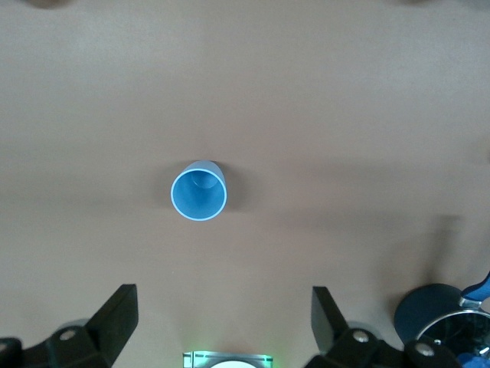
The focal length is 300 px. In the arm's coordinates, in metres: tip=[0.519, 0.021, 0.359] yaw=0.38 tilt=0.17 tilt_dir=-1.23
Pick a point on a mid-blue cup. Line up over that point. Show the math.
Mid-blue cup: pixel (197, 192)
Going straight down, the gripper lands at: (239, 161)
Gap right in the image ≈ -0.071 m
Gap up in the image ≈ -0.047 m
Image right, in the arm's axes = (cos(yaw), sin(yaw)) = (cos(0.38), sin(0.38)) = (0.929, 0.371)
Image up, in the arm's axes = (-sin(yaw), cos(yaw)) = (-0.371, 0.929)
Move = gap right × image right + gap up × image up = -0.071 × (0.929, 0.371) + (-0.047) × (-0.371, 0.929) = (-0.049, -0.070) m
Goal = tip + move = (0.519, 0.021) + (-0.049, -0.070) = (0.470, -0.049) m
Length of the move = √((-0.049)² + (-0.070)²) = 0.085 m
Lined up before the move (within 0.02 m)? 0.085 ≥ 0.02, so no
